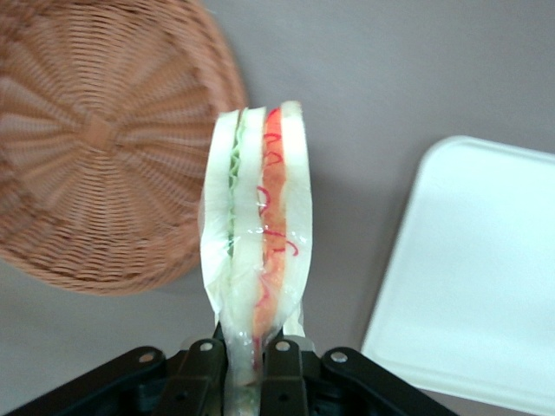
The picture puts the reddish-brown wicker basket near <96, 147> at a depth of 12.6 in.
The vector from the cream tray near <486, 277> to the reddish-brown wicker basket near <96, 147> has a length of 15.9 in.
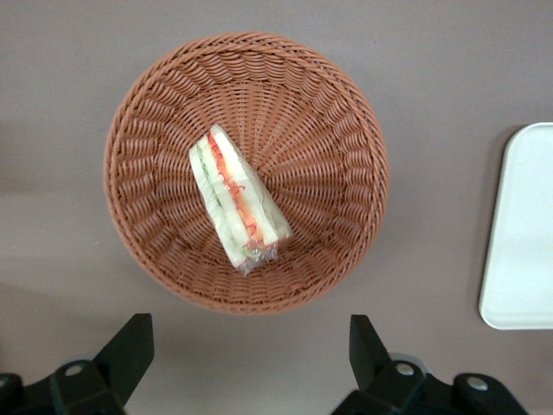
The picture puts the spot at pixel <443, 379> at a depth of 18.7 in.
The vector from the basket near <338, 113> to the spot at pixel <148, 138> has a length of 8.0 in.
